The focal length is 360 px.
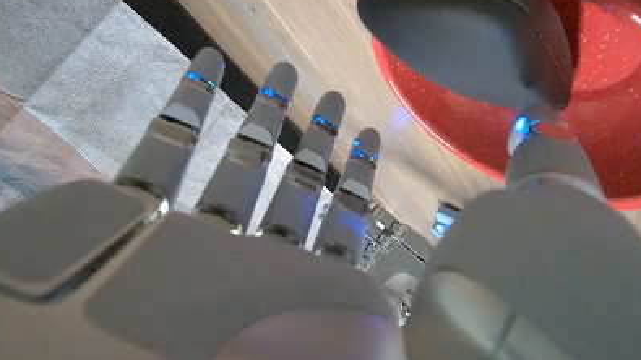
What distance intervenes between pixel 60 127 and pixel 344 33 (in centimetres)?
47.3

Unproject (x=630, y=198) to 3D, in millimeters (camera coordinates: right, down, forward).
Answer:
(146, 8, 163)

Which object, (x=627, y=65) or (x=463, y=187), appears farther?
(x=463, y=187)

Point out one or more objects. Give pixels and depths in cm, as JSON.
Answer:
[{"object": "bowl", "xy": [640, 124], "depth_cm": 16.5}]

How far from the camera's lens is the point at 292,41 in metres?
0.430

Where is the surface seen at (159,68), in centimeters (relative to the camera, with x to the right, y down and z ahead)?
(-26.8, -17.5, 60.8)

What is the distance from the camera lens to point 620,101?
7.05 inches

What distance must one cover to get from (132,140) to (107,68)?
0.365 ft

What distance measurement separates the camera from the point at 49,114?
1.794ft

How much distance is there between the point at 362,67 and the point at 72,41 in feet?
1.461

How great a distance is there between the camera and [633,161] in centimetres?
16.7

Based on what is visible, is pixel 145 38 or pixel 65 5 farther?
pixel 145 38

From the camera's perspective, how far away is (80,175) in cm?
59.3

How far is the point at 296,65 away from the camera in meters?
0.492

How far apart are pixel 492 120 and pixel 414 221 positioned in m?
0.590

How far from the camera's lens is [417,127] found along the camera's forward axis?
0.399m

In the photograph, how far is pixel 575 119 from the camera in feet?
0.675

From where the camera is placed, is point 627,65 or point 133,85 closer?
point 627,65
